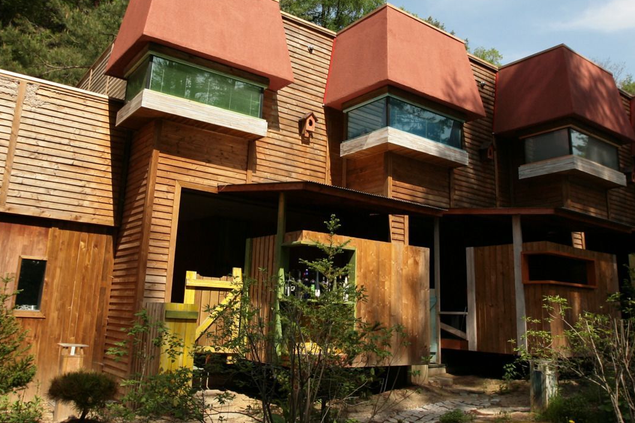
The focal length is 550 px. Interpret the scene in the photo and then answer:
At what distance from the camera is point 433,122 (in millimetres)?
13398

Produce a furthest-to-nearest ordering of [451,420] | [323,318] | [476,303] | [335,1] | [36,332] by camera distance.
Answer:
[335,1] > [476,303] > [36,332] > [451,420] > [323,318]

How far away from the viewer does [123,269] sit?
10.4 m

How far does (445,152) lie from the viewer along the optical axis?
1325 cm

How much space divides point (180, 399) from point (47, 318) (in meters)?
6.65

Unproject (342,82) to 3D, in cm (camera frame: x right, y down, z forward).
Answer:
(59, -315, 1325)

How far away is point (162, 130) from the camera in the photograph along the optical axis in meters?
10.3

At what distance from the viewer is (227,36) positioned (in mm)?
11083

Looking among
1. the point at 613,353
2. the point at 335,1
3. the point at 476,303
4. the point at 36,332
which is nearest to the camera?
the point at 613,353

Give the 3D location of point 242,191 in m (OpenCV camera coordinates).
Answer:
(-1.38, -0.40, 10.15)

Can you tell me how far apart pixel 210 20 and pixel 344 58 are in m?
3.85

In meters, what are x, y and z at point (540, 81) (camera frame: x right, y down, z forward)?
(6.11, -3.60, 15.17)

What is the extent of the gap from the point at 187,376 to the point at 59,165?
23.7 feet

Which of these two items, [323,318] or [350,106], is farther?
[350,106]

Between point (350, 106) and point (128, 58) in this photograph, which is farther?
point (350, 106)

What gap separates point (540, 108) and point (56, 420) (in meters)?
13.2

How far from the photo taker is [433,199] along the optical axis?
44.1 ft

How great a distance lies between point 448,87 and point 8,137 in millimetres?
9878

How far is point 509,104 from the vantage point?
15.7 m

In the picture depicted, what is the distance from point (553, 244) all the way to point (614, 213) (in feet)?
22.4

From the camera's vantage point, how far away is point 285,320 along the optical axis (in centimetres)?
446

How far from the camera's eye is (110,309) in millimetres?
10595

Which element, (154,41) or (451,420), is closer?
(451,420)
